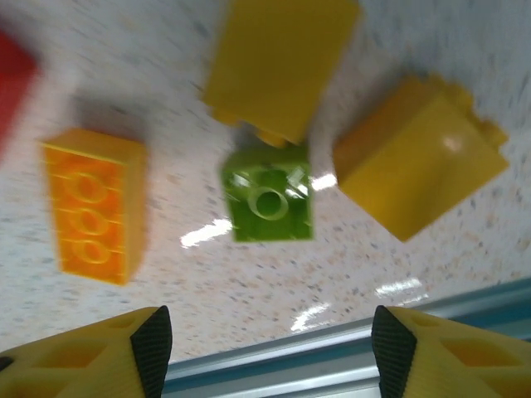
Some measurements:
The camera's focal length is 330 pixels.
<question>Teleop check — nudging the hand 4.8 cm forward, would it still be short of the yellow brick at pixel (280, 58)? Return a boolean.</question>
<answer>False</answer>
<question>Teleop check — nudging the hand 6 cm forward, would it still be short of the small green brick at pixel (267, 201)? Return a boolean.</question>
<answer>False</answer>
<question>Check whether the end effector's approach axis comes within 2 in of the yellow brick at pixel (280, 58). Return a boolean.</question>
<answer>False</answer>
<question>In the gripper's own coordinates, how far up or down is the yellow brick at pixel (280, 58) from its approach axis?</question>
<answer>6.9 cm up</answer>
